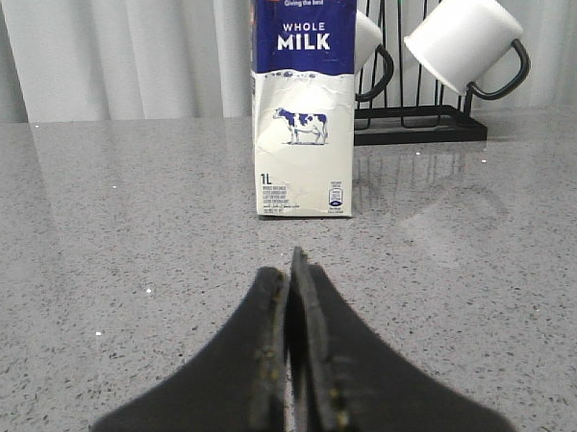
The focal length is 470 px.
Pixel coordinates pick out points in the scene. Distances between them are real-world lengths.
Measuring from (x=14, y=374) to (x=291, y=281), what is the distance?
19.1 cm

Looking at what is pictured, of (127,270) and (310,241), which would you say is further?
(310,241)

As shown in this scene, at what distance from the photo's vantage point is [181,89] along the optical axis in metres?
0.70

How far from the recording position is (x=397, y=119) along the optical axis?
1.996 feet

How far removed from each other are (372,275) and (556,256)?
0.12m

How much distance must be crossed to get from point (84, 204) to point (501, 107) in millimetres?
584

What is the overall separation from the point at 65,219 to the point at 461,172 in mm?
358

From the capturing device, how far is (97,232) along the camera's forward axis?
14.39 inches

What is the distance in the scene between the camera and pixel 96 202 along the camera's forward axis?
42.1cm

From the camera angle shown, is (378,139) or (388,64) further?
(378,139)

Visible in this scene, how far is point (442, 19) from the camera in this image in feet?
1.59

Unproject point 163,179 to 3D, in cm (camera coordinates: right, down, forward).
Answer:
(-12.3, -3.7, 46.9)

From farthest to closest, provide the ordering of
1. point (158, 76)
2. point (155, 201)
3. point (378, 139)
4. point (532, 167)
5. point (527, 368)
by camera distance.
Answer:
point (158, 76) > point (378, 139) > point (532, 167) > point (155, 201) > point (527, 368)

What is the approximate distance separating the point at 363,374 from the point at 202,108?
2.288 ft

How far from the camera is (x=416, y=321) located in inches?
10.08

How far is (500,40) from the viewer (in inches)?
18.61

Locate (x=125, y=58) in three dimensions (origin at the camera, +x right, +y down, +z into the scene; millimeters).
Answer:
(-235, -228, 677)

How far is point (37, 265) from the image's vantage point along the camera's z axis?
1.065 feet

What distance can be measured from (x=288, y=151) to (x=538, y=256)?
0.18 meters

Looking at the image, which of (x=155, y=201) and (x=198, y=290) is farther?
(x=155, y=201)

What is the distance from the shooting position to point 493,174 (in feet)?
1.48

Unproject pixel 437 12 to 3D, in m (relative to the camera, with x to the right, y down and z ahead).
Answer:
(0.157, -0.215, 0.495)

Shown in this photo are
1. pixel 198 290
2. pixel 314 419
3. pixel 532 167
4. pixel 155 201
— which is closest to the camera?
pixel 314 419
